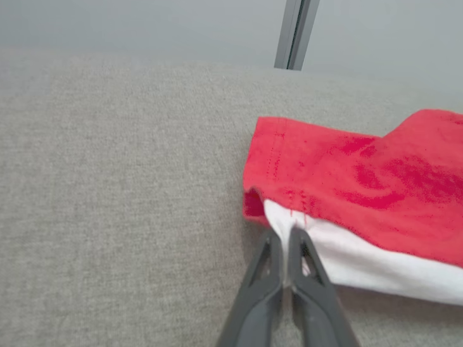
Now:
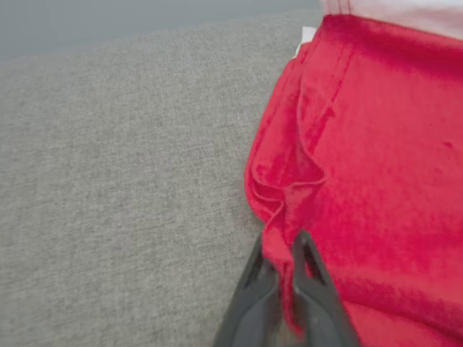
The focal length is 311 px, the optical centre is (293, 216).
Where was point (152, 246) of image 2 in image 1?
[143, 121]
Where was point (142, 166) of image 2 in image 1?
[141, 98]
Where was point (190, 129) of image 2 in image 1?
[169, 92]
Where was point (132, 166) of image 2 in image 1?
[136, 97]
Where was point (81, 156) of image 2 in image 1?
[109, 90]
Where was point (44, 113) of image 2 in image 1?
[88, 73]
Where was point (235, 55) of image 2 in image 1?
[200, 73]
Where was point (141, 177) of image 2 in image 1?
[140, 101]
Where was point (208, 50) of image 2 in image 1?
[185, 69]
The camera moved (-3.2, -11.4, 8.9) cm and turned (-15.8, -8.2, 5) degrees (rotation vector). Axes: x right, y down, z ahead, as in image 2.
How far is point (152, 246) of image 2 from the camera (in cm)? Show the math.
Same point in image 1: (143, 121)
Lens distortion: small
With the camera's turn undone = (143, 121) rotated by (15.8, 8.2, -5) degrees = (168, 39)
Parallax in y = 39 - 246 = -207 px
Pixels from centre = 39 - 216 = -177 px
Depth = (focal length * move down - pixels from centre * move ahead) / parallax = (311 * (-11.4) - (-177) * 8.9) / (-207) = (-3545.4 - (-1575.3)) / (-207) = -1970.1 / (-207) = 9.5 cm
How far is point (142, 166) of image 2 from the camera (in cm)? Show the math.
Same point in image 1: (141, 98)
Lens distortion: small
With the camera's turn undone = (141, 98) rotated by (15.8, 8.2, -5) degrees = (161, 12)
Parallax in y = 12 - 166 = -154 px
Pixels from centre = 12 - 216 = -204 px
Depth = (focal length * move down - pixels from centre * move ahead) / parallax = (311 * (-11.4) - (-204) * 8.9) / (-154) = (-3545.4 - (-1815.6)) / (-154) = -1729.8 / (-154) = 11.2 cm
